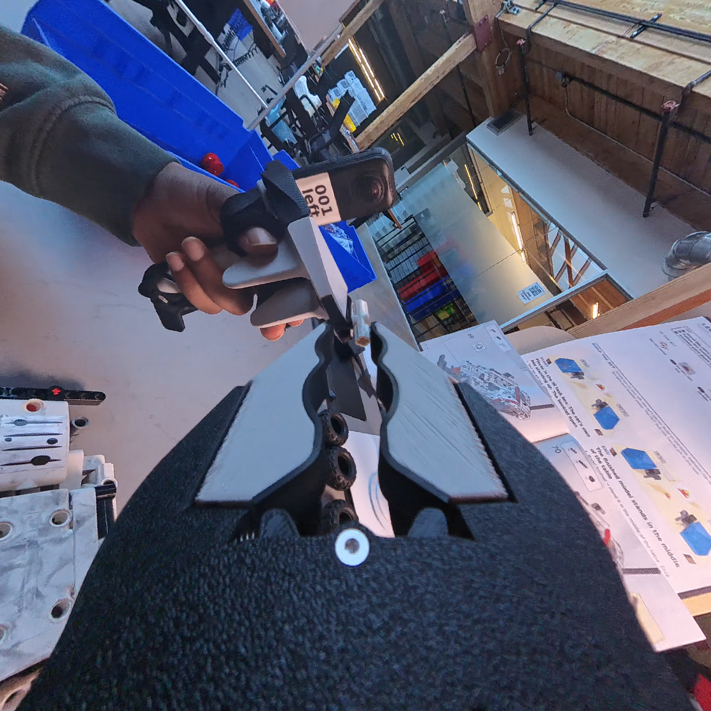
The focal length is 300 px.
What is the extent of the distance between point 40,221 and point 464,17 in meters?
6.933

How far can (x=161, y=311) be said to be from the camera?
0.217 m

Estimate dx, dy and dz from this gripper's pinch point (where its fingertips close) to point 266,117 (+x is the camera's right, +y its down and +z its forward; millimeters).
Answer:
(-645, -1704, 1998)

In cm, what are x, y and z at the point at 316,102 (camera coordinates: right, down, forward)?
(-28.6, -187.6, 220.8)

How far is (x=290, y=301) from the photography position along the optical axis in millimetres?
185

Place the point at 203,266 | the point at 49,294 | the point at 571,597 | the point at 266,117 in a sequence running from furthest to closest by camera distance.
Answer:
1. the point at 266,117
2. the point at 49,294
3. the point at 203,266
4. the point at 571,597

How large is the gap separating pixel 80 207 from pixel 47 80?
0.063m

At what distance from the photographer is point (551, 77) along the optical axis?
4276 millimetres

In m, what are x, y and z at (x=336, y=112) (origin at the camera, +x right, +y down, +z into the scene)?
(-0.189, -2.457, 3.019)

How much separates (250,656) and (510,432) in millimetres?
70

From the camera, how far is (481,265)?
4.493 metres

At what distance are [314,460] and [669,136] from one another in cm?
508.7

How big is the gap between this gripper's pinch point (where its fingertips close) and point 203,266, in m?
0.115

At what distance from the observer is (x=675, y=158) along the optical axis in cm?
321.9

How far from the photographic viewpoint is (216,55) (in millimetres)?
3111

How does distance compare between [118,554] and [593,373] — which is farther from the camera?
[593,373]

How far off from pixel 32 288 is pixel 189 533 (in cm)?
28.7

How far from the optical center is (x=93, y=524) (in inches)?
5.06

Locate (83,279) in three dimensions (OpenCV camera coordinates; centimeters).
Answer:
(-23.9, -6.7, 26.3)

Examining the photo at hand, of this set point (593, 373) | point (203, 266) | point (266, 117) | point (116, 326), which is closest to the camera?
point (203, 266)

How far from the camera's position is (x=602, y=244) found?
11.725 feet

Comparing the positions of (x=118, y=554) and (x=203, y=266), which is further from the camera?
(x=203, y=266)

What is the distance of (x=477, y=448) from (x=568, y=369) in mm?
434

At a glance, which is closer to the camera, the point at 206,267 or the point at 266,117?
the point at 206,267

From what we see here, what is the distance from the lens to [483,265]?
4489mm

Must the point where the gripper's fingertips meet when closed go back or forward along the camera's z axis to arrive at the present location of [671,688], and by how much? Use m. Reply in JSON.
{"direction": "back", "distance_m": 0.112}

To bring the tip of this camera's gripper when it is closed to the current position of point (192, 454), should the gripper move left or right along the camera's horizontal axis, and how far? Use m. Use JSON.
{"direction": "left", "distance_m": 0.040}
